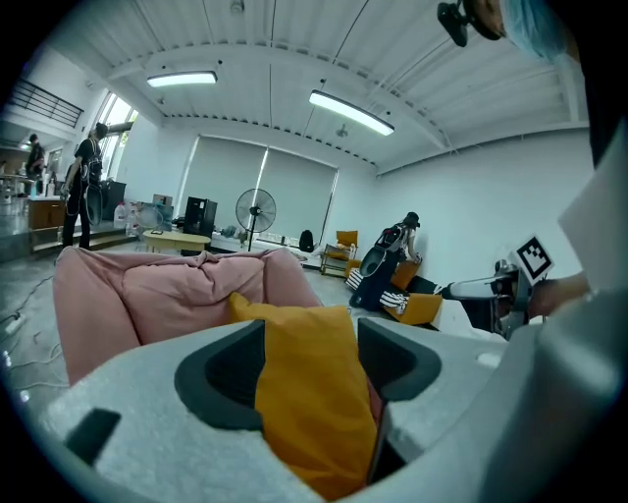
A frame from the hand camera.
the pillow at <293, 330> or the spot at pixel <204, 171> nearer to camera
The pillow at <293, 330>.

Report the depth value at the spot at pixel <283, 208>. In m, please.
Around 3.38 m.

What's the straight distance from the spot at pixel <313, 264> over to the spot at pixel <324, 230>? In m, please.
Around 0.90 m.

